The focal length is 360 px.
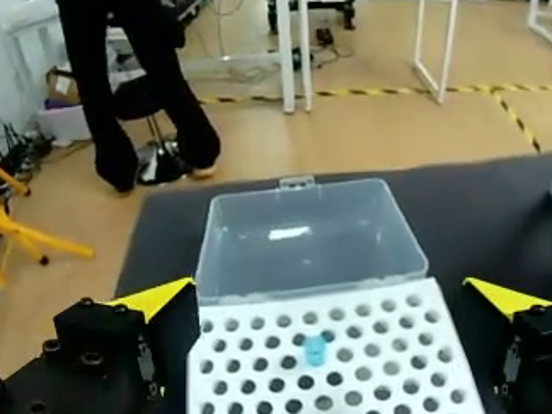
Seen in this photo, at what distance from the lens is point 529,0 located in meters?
3.10

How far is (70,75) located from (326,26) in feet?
6.52

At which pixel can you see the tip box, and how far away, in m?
(333, 399), 0.143 m

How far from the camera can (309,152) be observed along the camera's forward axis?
1555 millimetres

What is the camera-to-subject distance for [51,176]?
163.5cm

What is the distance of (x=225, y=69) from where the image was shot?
7.330 ft

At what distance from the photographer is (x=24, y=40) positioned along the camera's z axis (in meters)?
1.52

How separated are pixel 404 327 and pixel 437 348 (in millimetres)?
19

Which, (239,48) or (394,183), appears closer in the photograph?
(394,183)

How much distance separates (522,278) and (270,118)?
5.400 ft

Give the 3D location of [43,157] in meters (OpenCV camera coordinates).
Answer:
(-1.346, -0.222, 1.757)

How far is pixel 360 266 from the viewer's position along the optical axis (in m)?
0.25

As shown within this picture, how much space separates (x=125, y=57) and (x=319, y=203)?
2.38m

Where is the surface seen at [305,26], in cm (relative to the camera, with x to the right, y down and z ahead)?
(11.7, -78.7, 144.2)

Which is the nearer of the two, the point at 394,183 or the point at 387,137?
the point at 394,183

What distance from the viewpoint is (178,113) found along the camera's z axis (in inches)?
50.76

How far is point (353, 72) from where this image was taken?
202.9 centimetres

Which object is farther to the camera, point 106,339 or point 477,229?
point 477,229
